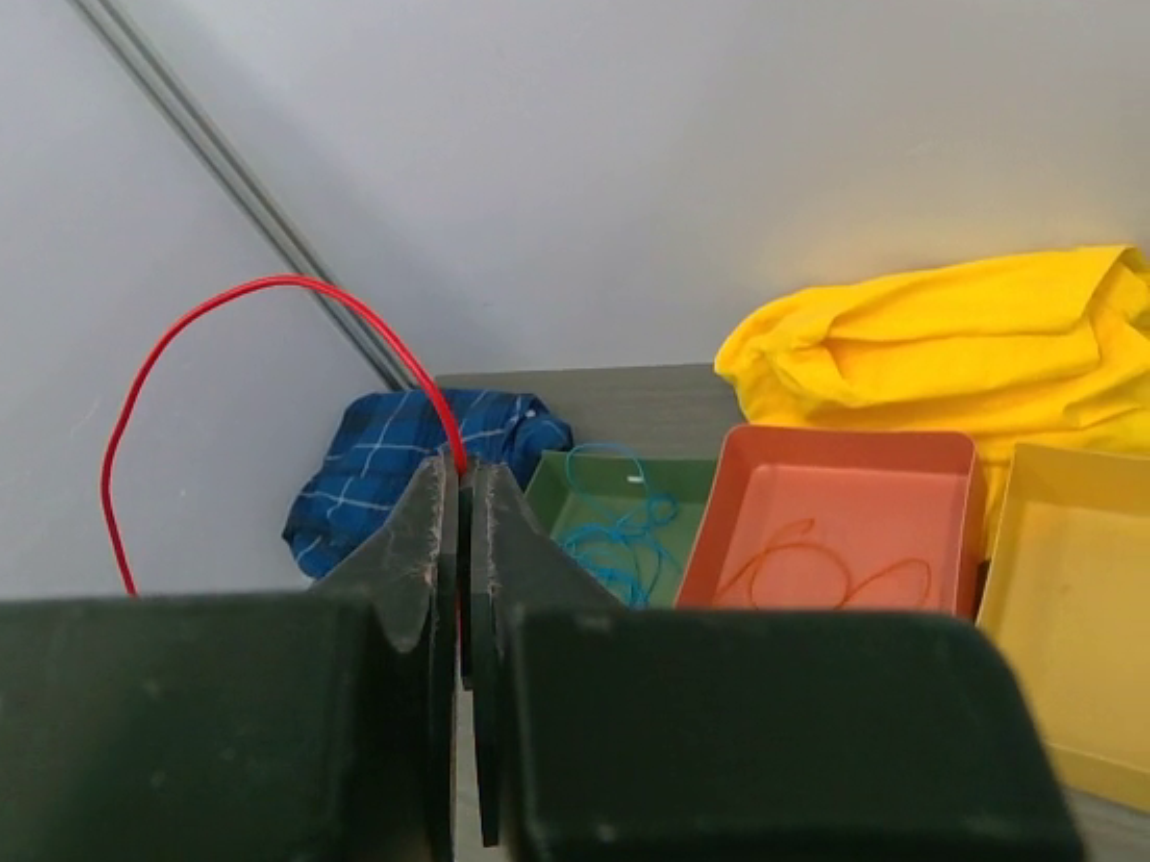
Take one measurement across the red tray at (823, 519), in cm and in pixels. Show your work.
Physical span ≈ 18.8 cm
Edge pixels: (704, 515), (979, 525)
Apparent span = √((979 - 704)² + (525 - 515)²) = 275 px
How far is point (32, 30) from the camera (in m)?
0.768
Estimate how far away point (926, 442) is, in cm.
58.5
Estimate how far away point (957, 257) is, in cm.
63.3
